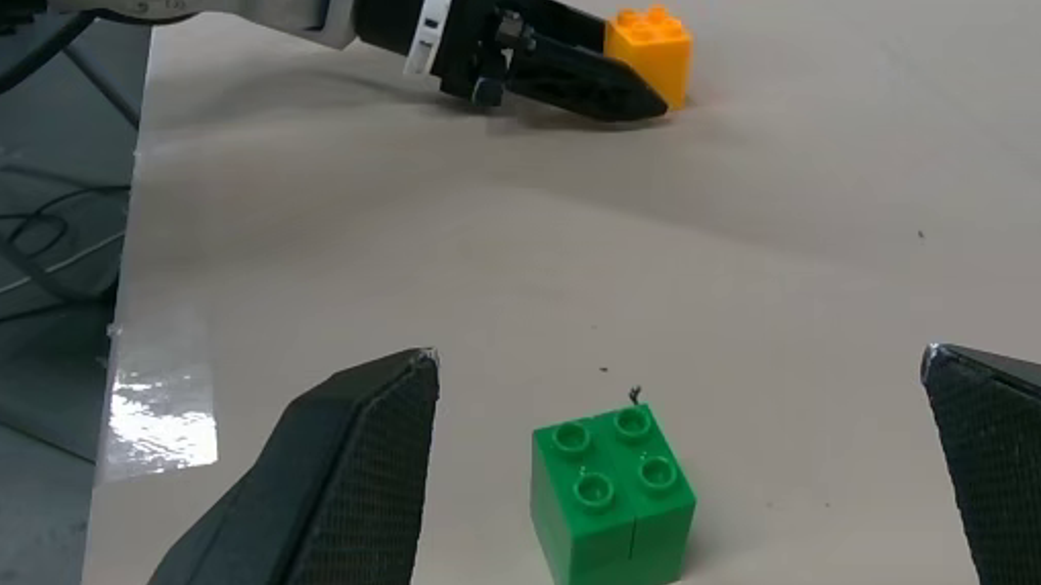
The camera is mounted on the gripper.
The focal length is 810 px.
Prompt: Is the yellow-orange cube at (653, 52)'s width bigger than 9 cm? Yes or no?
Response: no

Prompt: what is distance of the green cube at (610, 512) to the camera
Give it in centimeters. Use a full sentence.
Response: The camera is separated from the green cube at (610, 512) by 18.5 cm.

